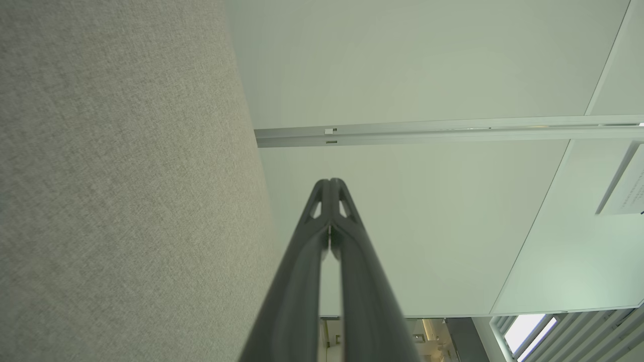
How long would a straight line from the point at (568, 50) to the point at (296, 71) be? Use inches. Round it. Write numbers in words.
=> twenty-nine inches
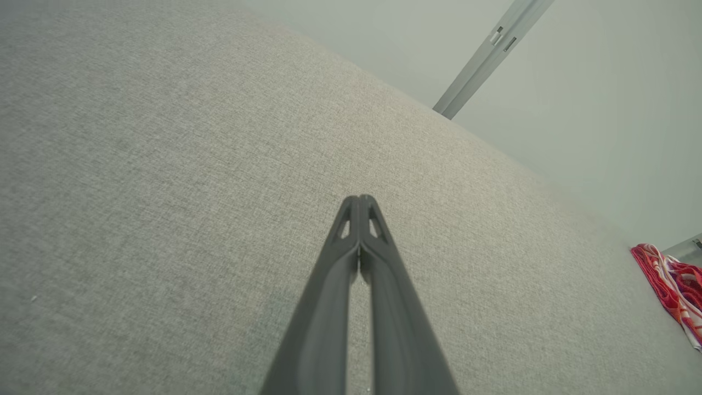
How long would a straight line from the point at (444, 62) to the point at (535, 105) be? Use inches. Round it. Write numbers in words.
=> eleven inches
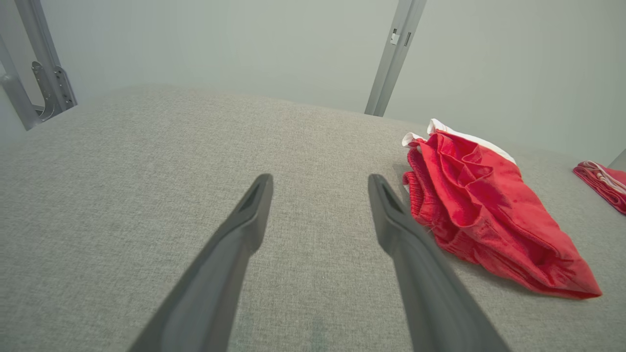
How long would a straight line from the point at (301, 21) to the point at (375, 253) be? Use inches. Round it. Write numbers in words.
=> twenty-five inches
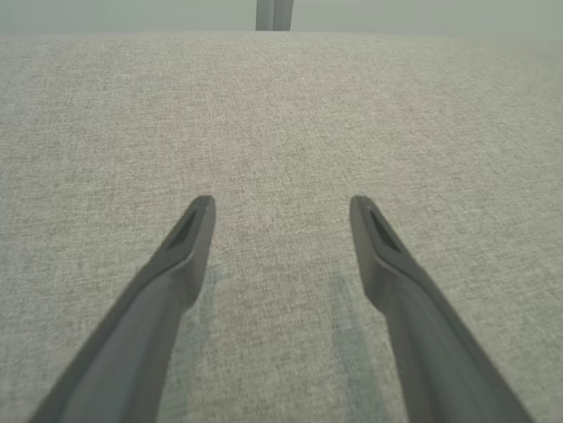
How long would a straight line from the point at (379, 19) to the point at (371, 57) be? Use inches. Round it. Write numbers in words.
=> nineteen inches
